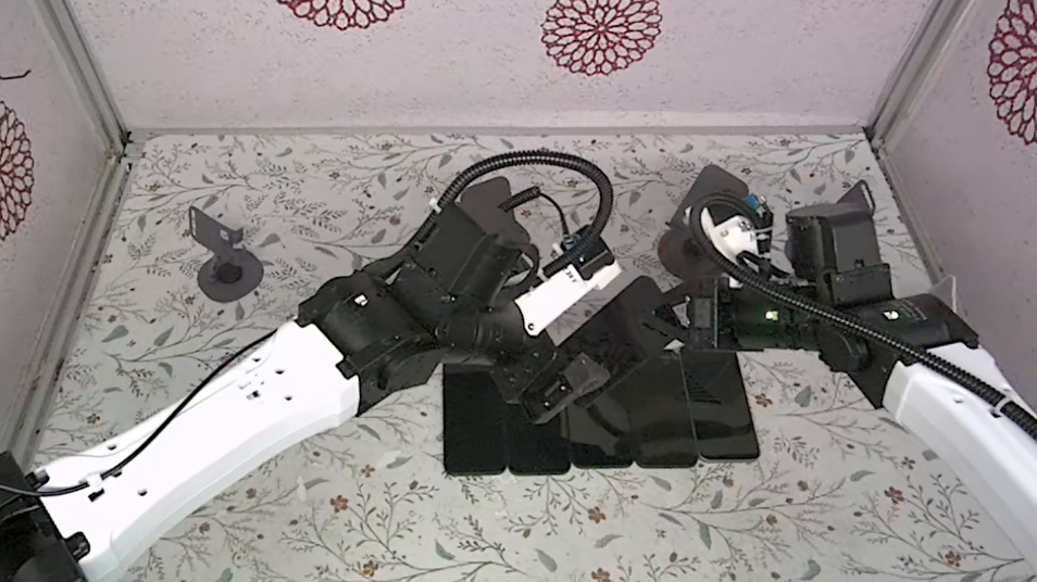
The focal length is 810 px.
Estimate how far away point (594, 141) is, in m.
1.241
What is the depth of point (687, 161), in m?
1.213
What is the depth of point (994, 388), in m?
0.523
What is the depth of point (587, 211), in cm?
115.2
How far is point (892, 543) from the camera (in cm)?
85.7
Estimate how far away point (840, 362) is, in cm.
59.4
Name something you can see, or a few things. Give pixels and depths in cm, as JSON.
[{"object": "black phone on purple stand", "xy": [478, 433], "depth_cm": 92.6}, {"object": "far left grey stand", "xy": [233, 273], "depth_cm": 106.4}]
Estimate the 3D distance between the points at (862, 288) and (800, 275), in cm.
4.8
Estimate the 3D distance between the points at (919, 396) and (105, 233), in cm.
101.5
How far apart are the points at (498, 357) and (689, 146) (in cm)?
71.0
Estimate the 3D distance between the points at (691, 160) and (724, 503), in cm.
51.9
